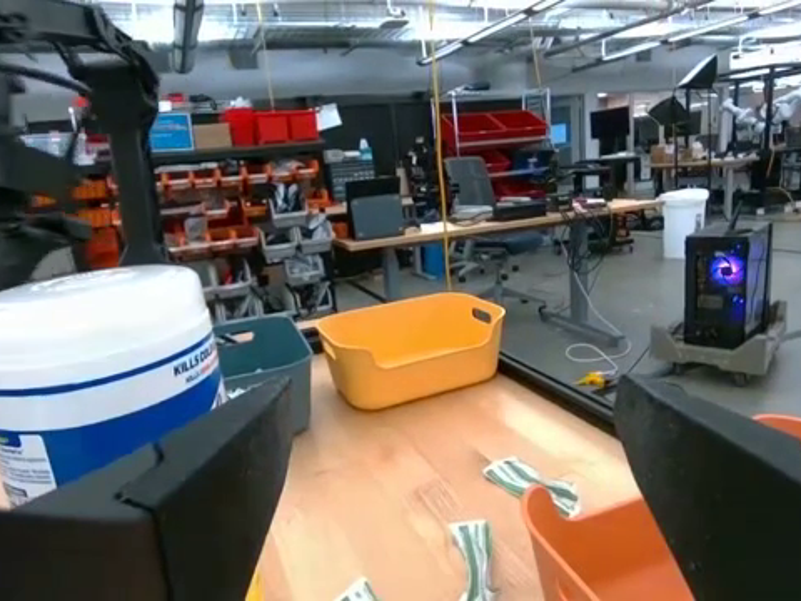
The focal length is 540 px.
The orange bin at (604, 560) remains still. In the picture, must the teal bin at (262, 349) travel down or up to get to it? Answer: down
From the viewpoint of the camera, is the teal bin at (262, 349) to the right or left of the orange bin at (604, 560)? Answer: left
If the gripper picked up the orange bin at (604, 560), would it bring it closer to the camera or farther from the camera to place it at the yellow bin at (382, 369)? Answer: farther
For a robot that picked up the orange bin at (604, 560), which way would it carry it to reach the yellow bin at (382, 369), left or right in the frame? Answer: left
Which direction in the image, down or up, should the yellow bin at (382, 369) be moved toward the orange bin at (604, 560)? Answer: down
